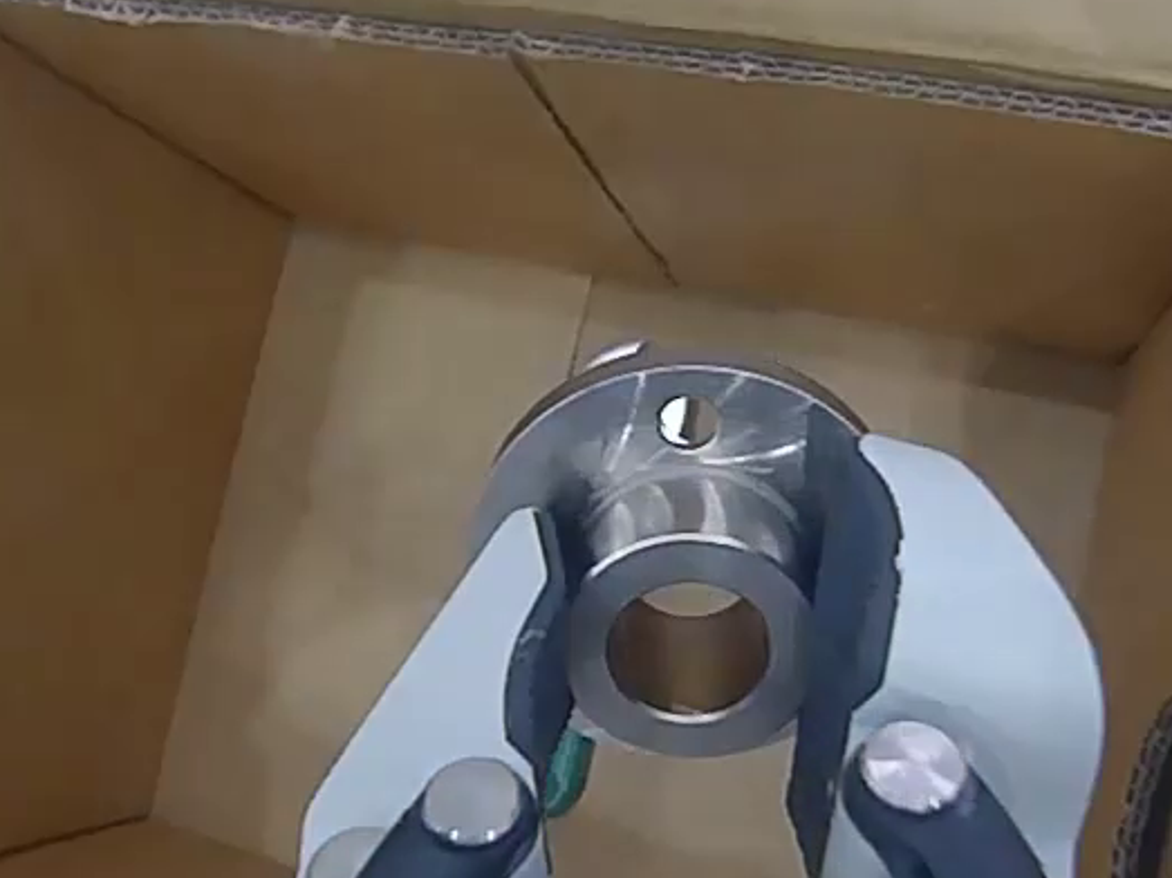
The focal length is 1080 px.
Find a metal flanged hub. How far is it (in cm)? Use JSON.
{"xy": [668, 473], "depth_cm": 13.0}
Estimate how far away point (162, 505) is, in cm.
35.2
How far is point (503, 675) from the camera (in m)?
0.102
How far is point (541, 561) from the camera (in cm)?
11.6
